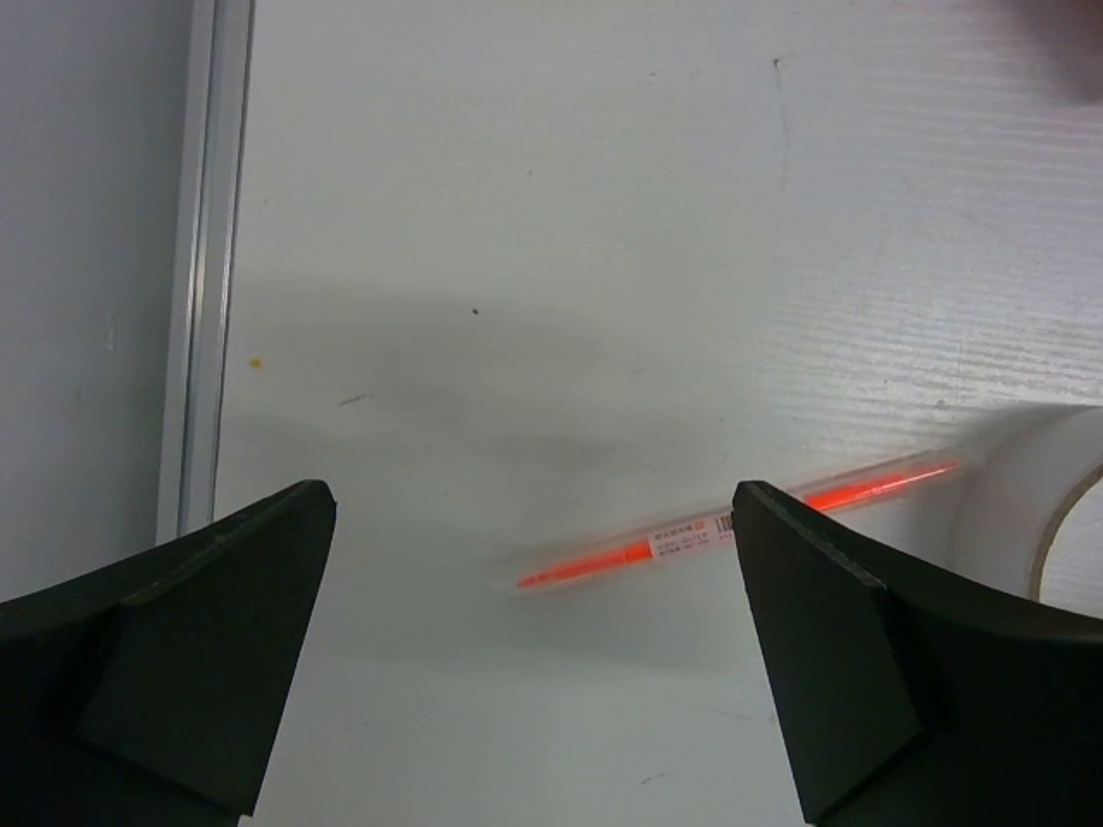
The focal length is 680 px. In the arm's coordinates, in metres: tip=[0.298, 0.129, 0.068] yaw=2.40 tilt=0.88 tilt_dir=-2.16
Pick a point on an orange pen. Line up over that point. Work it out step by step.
Orange pen: pixel (686, 536)
Where the gripper would land: (578, 468)
Error right in the picture ≈ 0.034 m
Error up in the picture ≈ -0.021 m
Picture right, in the arm's axes = (cos(yaw), sin(yaw)) = (cos(2.40), sin(2.40)) = (-0.737, 0.675)
Picture up, in the arm's axes = (-sin(yaw), cos(yaw)) = (-0.675, -0.737)
Move = error right × picture right + error up × picture up = 0.034 × (-0.737, 0.675) + (-0.021) × (-0.675, -0.737) = (-0.011, 0.038) m
Goal = tip + move = (0.298, 0.129) + (-0.011, 0.038) = (0.287, 0.167) m
Distance to move = √((-0.011)² + 0.038²) = 0.040 m
Lined up before the move (within 0.02 m)? 0.040 ≥ 0.02, so no
